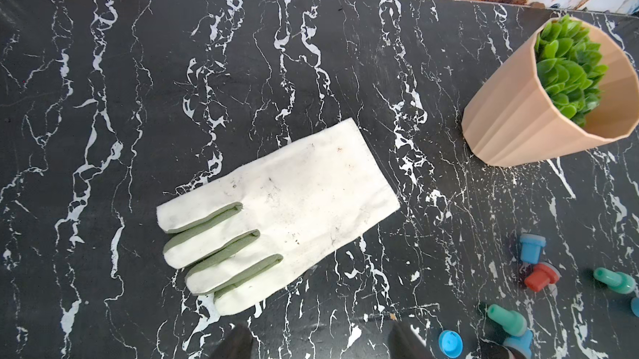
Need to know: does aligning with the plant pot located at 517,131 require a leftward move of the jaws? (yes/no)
no

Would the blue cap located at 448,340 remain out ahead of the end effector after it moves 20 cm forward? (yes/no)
no

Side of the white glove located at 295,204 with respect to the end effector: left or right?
left

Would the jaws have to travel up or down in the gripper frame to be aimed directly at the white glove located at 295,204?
down

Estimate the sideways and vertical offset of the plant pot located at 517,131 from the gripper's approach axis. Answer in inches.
8.6 in right, 1.1 in up

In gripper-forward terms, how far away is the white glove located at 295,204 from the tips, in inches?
~7.4 in

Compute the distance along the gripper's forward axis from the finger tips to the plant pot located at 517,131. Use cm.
~21.4 cm

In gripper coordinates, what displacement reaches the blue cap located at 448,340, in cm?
14.8 cm right, 18.2 cm down, 12.3 cm forward

